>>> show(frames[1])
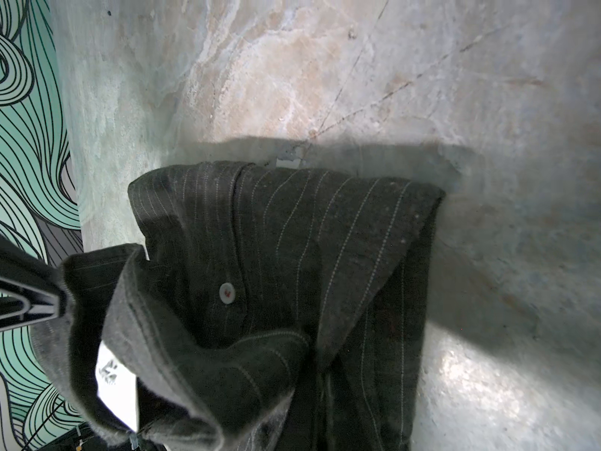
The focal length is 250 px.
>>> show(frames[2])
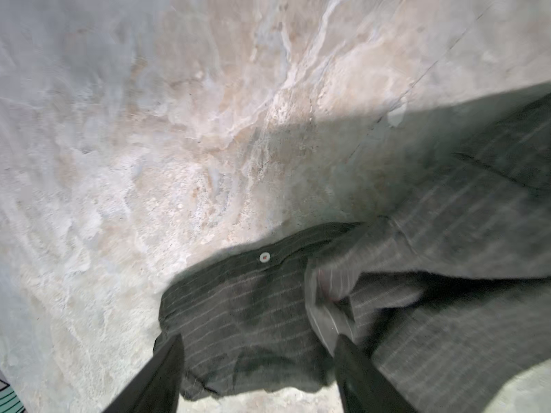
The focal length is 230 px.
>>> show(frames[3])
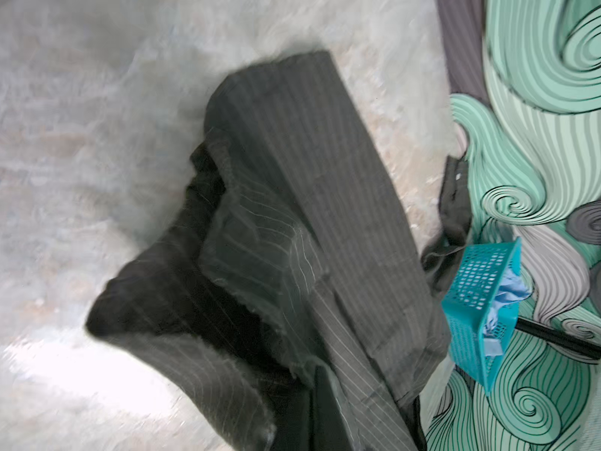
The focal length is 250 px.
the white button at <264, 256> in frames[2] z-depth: 237 millimeters
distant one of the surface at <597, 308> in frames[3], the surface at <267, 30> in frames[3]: the surface at <597, 308> in frames[3]
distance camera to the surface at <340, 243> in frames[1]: 91 millimeters
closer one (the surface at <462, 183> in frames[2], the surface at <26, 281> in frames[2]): the surface at <462, 183> in frames[2]
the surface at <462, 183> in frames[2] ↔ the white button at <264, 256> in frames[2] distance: 168 millimeters
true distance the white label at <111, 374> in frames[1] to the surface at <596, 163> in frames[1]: 204 millimeters
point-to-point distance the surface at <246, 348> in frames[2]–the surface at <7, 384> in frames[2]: 418 millimeters
